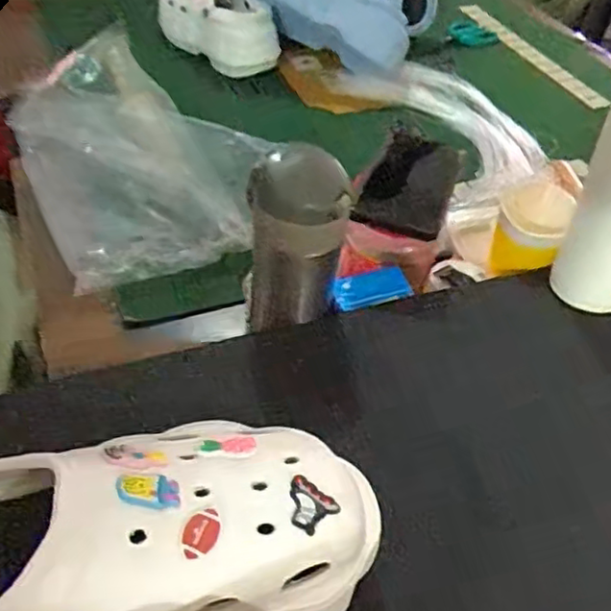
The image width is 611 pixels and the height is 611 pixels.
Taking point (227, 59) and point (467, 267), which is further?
point (227, 59)

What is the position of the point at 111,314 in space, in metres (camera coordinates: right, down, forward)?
(-0.177, 0.008, 0.617)

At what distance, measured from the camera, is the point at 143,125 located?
2.341 ft

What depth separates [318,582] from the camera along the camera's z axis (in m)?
0.307

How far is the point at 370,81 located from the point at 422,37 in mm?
171

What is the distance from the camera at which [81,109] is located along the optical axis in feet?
2.468

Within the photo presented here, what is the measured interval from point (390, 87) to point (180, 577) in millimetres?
799

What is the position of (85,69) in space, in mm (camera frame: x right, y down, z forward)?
(-233, -250, 722)

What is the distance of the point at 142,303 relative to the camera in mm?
626

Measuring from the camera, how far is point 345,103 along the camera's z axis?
94.7cm

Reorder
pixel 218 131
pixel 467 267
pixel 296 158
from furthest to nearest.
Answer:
pixel 218 131 > pixel 467 267 > pixel 296 158

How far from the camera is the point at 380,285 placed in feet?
1.746

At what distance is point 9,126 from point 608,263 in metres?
0.672

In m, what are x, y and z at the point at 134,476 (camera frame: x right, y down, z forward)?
(-0.077, 0.077, 0.302)

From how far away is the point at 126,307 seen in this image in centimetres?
61.9

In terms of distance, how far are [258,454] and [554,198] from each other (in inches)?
16.02

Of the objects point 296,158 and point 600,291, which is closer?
point 296,158

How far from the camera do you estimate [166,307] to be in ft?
2.062

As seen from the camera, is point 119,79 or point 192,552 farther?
point 119,79

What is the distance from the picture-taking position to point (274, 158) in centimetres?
44.7

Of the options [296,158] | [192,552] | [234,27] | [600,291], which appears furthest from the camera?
[234,27]

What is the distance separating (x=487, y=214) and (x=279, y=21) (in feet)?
1.527

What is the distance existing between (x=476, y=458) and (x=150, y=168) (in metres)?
0.446
